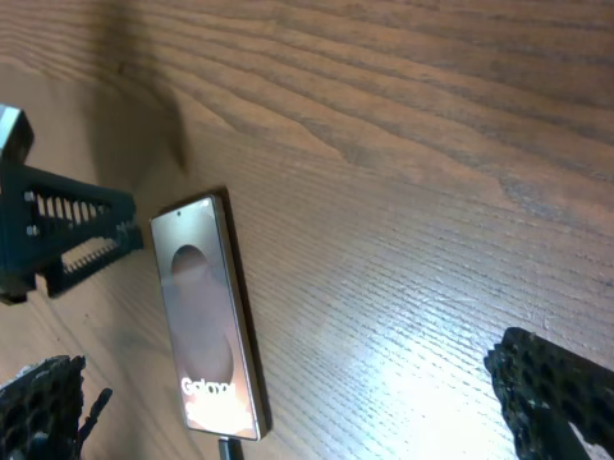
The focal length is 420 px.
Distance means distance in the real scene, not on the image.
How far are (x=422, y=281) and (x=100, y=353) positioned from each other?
0.317 m

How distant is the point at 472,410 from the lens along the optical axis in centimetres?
19.7

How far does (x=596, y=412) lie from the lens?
0.069 meters

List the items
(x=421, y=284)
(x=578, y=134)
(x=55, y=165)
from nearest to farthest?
(x=578, y=134), (x=421, y=284), (x=55, y=165)

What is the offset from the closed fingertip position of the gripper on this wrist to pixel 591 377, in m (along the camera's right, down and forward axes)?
(0.056, -0.010, -0.021)

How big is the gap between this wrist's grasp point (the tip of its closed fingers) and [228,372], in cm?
19.0

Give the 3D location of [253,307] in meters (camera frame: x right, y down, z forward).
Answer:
(-0.035, 0.050, 0.267)

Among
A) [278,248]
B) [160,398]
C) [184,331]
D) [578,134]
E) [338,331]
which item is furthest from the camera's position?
[160,398]

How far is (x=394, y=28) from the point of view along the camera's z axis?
0.207m

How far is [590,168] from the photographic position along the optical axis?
168 mm

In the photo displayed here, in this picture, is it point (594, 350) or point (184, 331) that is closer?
point (594, 350)

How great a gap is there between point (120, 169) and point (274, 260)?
178mm

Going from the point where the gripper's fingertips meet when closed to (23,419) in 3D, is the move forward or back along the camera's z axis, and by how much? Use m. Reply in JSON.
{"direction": "back", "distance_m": 0.025}

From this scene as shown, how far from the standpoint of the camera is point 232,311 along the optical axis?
0.264 m

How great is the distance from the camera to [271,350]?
10.27 inches

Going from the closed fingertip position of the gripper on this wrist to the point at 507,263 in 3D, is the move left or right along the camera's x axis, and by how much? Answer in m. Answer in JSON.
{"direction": "right", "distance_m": 0.094}

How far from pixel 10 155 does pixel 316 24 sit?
0.228 m

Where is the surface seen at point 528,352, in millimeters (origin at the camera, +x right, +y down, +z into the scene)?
(42, 23, 83)

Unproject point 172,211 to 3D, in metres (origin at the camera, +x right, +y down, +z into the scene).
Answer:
(-0.098, -0.013, 0.292)

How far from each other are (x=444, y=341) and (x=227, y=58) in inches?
8.41

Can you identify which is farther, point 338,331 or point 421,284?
point 338,331

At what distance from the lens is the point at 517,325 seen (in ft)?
0.608

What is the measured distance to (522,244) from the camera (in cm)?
18.2

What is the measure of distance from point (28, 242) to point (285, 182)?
151 millimetres

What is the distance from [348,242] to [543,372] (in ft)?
0.491

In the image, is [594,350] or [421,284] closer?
[594,350]

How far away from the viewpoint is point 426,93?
20.0cm
